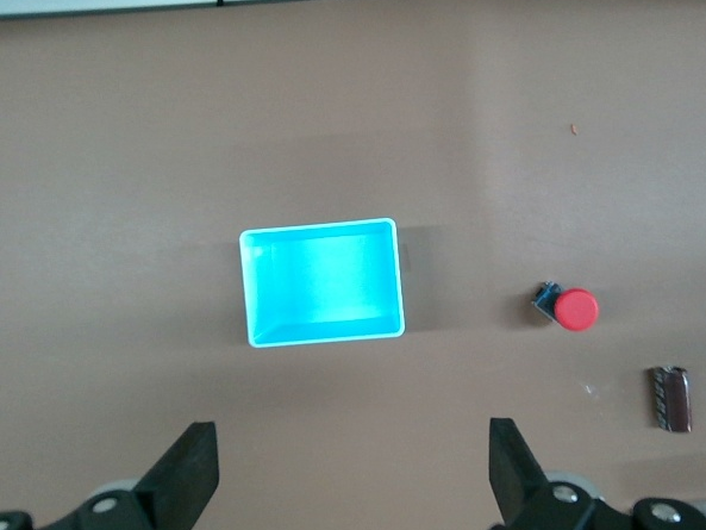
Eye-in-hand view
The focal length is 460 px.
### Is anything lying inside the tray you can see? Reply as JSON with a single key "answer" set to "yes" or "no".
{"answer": "no"}

### What's the forward offset of the cyan bin near x=320, y=226 from the fingertips along the tool axis? In inches, please.
10.6

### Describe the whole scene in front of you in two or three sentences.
I'm looking down at a plain brownish-grey surface with a bright blue rectangular tray near the middle. To its right are a small dark object with a round red top and, lower down, a small dark brown cylindrical object. Two black gripper fingers reach in from the bottom corners.

### What horizontal-and-vertical displacement aligns the gripper with the cyan bin near x=320, y=226? In inches, please.
1.9 left, 2.6 up

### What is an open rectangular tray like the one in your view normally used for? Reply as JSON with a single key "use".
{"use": "holding or sorting small items"}

